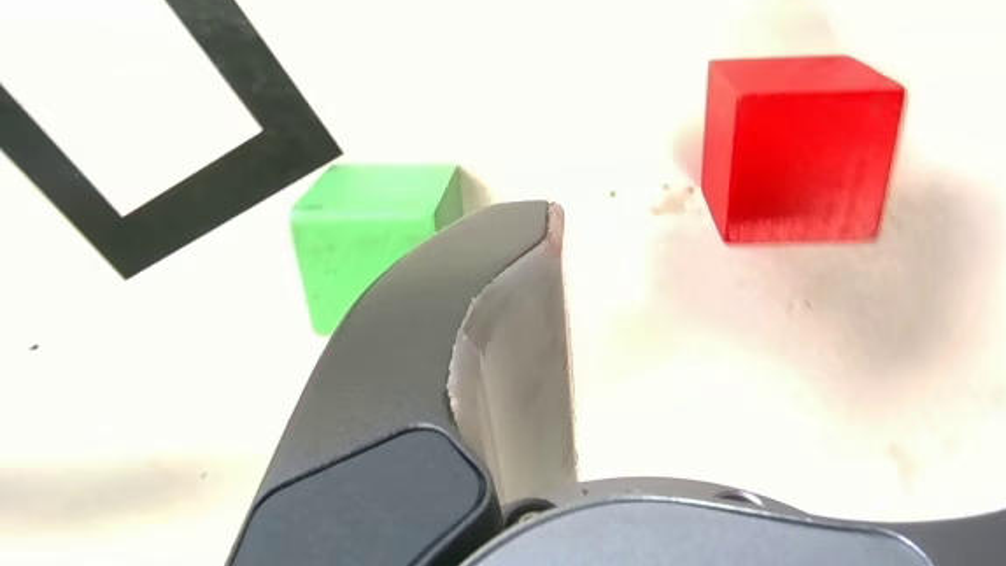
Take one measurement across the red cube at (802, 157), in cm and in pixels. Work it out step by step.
Real size ~ 5.0 cm
Endpoints: (802, 58), (802, 240)
Size in pixels = 240 - 58 = 182 px
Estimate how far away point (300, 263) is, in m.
0.187
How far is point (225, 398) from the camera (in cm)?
26.2
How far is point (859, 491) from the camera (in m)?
0.273
